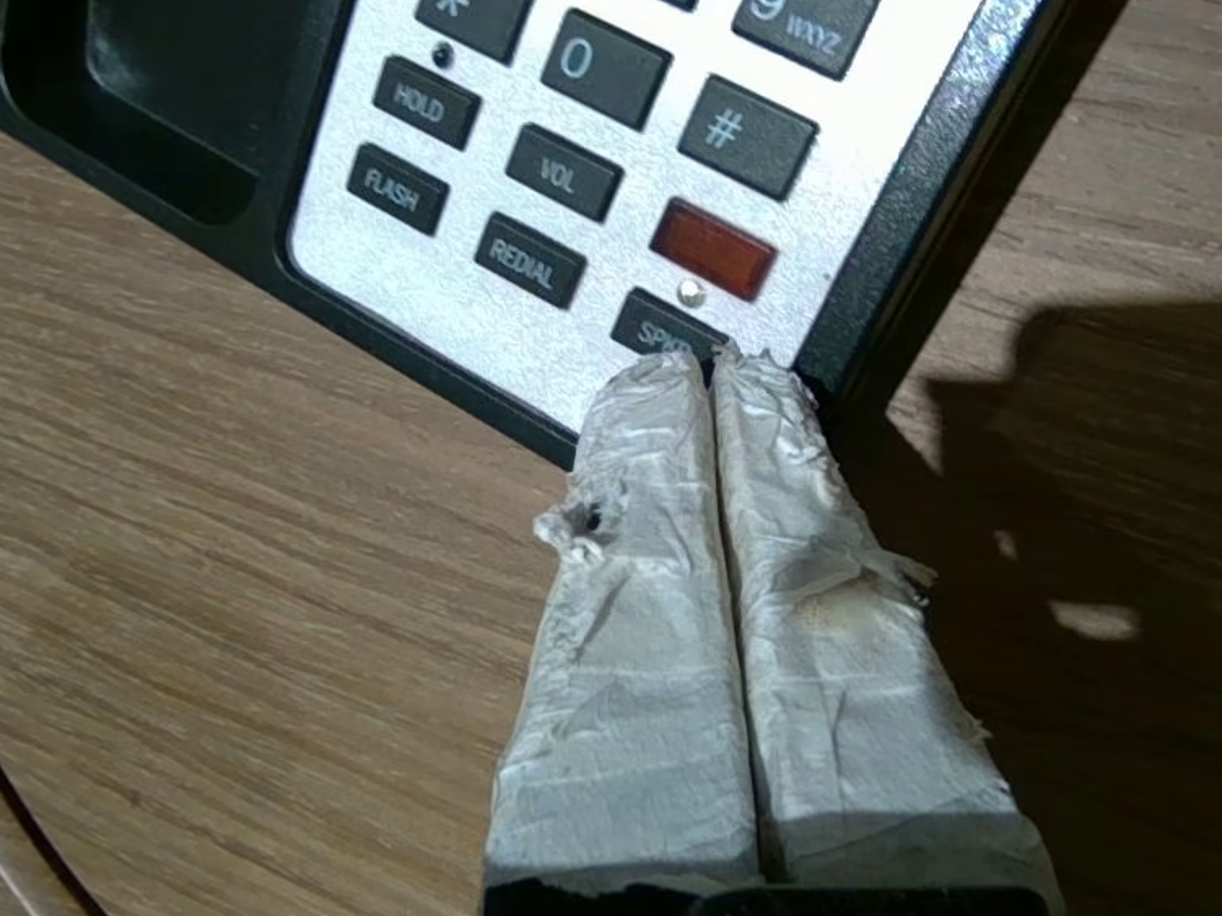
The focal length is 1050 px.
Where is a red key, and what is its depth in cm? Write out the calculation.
Position in the image: (713, 248)
Opposite edges: (660, 222), (766, 277)
Apparent size = √((766 − 660)² + (277 − 222)²) = 119 px
Actual size ≈ 1.4 cm
Distance = focal length × actual size ÷ apparent size = 1050 × 1.4 ÷ 119 = 12.4 cm
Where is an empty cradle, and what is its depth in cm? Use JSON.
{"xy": [171, 25], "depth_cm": 16.0}
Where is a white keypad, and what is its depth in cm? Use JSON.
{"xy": [611, 72], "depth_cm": 12.6}
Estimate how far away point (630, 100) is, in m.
0.126
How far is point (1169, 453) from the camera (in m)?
0.142
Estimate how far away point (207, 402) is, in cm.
19.2
